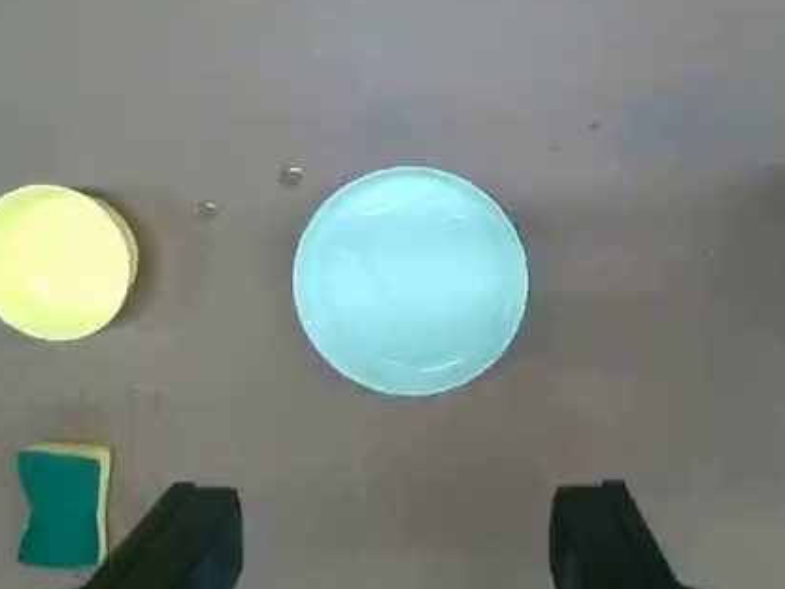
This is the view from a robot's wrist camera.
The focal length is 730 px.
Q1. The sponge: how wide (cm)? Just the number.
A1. 6.7

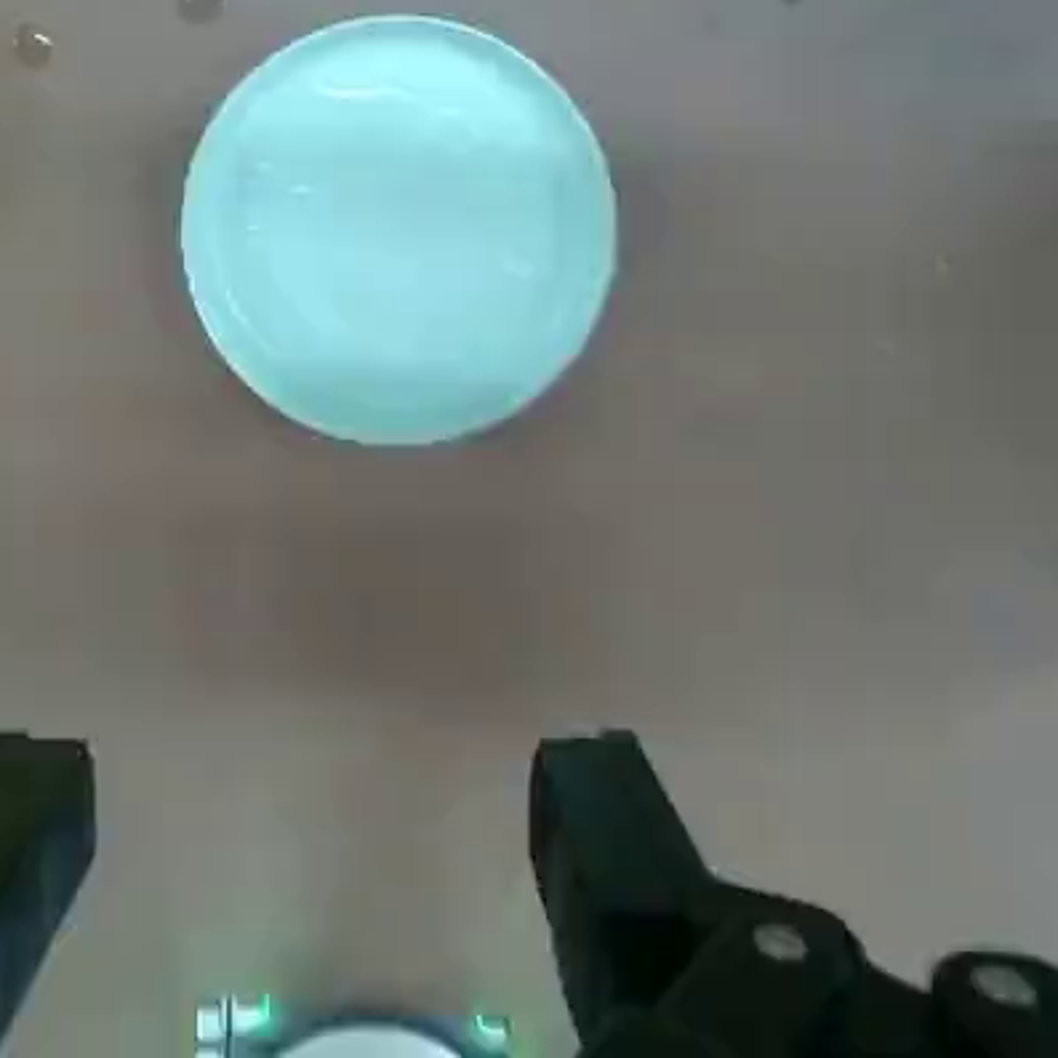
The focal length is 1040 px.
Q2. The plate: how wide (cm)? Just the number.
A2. 18.6

